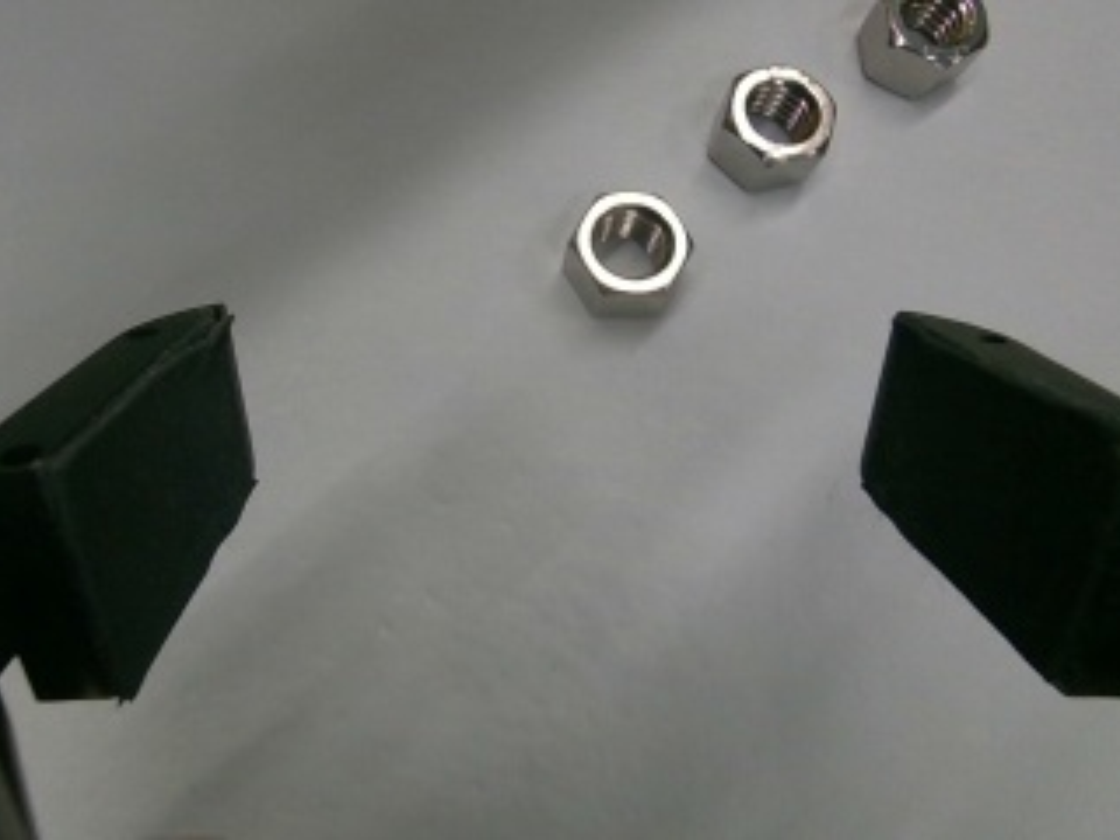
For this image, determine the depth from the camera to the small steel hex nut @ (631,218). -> Around 14.4 centimetres
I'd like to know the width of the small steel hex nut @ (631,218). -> Around 2.0 centimetres
